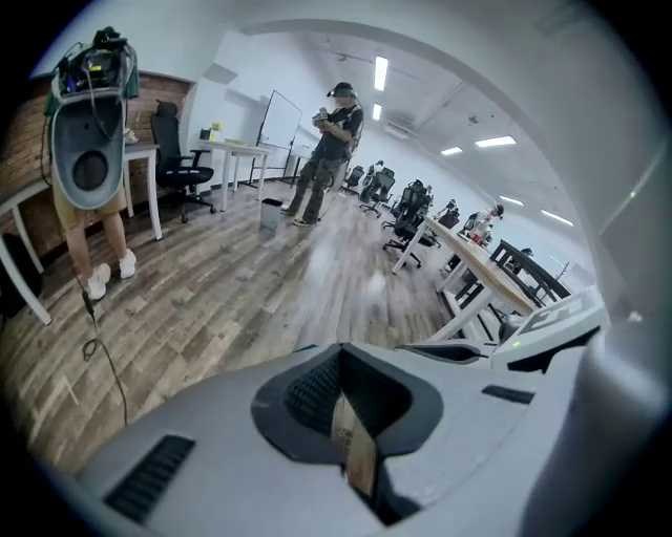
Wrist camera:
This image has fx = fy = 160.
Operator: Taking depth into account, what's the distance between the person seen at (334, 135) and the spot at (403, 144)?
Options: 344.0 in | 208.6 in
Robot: 208.6 in
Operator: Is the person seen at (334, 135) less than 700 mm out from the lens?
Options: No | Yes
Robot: No
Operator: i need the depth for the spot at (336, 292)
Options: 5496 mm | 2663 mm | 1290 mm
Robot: 1290 mm
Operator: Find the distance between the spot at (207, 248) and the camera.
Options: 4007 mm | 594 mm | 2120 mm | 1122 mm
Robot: 1122 mm
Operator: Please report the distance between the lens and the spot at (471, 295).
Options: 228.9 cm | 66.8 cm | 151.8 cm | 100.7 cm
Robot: 151.8 cm
